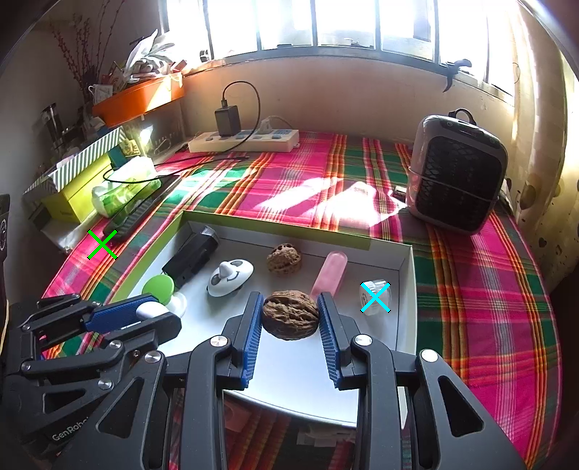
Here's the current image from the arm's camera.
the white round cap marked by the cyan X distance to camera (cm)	15.1
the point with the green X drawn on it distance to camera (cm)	25.9
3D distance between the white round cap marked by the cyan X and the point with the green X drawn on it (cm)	37.2
